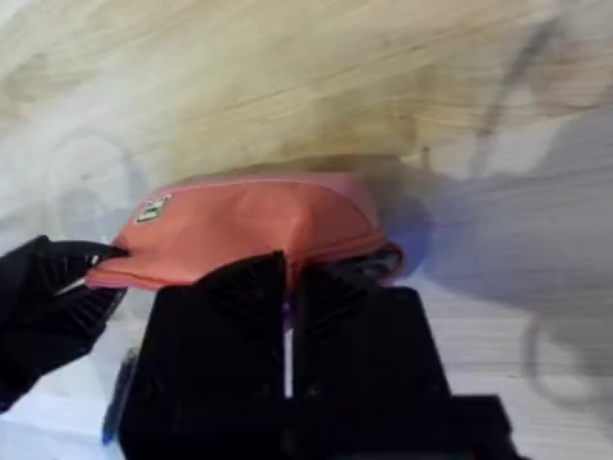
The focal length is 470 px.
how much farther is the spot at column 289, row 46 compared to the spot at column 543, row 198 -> Close to 54 mm.
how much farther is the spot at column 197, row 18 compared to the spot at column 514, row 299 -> Close to 67 mm.
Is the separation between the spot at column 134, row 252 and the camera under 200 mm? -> no
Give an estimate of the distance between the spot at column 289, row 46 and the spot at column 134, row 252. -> That's roughly 167 mm.
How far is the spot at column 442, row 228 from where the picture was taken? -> 278 mm, roughly.
